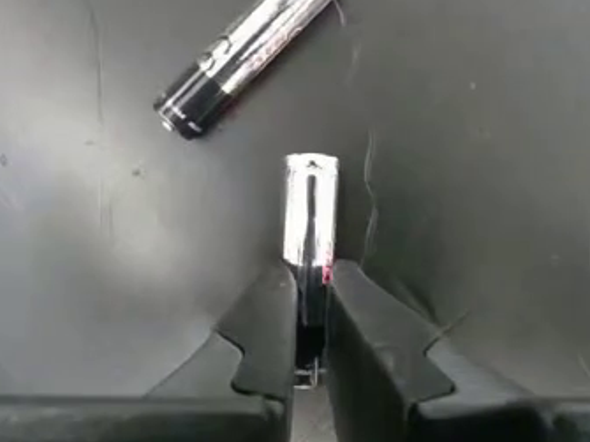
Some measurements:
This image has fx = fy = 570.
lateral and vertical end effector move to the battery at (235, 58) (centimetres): left: 1.4 and up: 4.3
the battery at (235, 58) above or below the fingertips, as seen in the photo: above
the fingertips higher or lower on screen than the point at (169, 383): higher
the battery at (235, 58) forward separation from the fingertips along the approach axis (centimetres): 1.0
